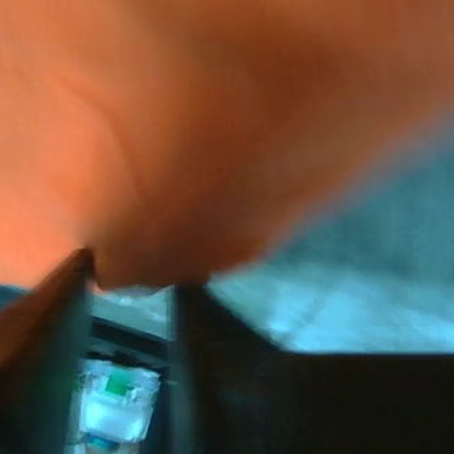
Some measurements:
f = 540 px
Question: If I wanted my jaws lined up with the orange t-shirt at pixel (x=19, y=66), how far would I slide sideways? No need to be exact. Tell me briefly.
Answer: It comes to 2 centimeters to the left.

Question: From where this photo was taken, how far away is the orange t-shirt at pixel (x=19, y=66)? No need to be exact. Tell me briefly.
Answer: About 10 centimeters.

